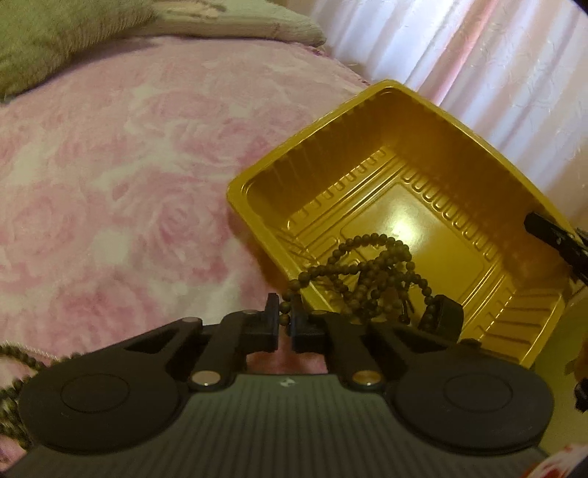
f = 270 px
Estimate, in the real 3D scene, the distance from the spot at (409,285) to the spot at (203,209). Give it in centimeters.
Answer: I get 18.5 centimeters.
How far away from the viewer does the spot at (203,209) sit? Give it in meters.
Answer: Its depth is about 0.232 meters.
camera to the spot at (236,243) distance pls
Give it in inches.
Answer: Around 8.7 inches.
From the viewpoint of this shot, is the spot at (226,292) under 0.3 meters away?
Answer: Yes.
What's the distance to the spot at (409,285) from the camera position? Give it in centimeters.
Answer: About 20.1 centimeters.
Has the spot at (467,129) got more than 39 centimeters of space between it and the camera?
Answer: No.
